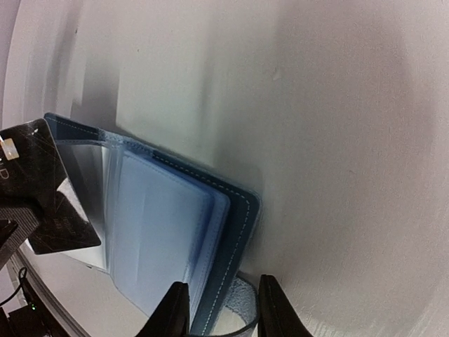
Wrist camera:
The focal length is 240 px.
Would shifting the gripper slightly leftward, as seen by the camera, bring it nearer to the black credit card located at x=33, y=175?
yes
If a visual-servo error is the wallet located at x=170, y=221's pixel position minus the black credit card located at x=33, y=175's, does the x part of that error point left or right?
right
